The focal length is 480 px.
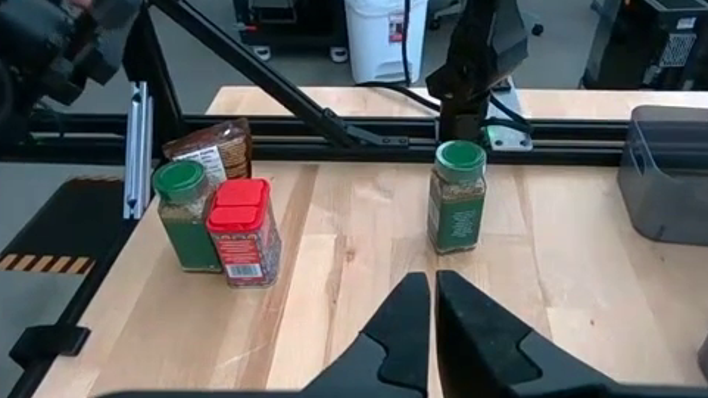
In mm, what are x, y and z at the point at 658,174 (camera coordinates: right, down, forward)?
(294, -23, 441)

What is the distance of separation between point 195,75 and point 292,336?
7.923 ft

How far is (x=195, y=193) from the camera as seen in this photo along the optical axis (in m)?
0.415

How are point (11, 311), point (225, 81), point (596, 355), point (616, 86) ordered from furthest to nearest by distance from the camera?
point (225, 81)
point (616, 86)
point (11, 311)
point (596, 355)

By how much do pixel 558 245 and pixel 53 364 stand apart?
0.472 meters

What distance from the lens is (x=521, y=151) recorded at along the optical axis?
0.565 meters

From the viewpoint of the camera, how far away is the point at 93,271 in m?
0.479

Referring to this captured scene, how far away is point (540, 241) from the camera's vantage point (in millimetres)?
478

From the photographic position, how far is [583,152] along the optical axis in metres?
0.561

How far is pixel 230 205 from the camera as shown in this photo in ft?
1.376

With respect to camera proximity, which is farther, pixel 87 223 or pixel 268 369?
pixel 87 223

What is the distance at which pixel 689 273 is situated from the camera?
0.435m

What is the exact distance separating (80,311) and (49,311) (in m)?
1.309

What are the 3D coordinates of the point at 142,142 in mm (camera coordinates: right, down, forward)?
(-236, -63, 546)

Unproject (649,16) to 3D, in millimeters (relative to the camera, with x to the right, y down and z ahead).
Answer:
(1155, -710, 1796)

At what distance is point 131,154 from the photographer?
544mm

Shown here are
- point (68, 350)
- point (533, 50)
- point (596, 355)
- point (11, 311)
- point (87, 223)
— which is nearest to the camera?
point (596, 355)

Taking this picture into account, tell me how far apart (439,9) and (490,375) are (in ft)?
11.013

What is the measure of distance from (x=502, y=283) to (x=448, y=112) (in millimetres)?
206

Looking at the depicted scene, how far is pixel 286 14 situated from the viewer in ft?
8.929

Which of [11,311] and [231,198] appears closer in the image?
[231,198]

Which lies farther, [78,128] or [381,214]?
[78,128]

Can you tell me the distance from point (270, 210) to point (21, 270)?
1.627 metres
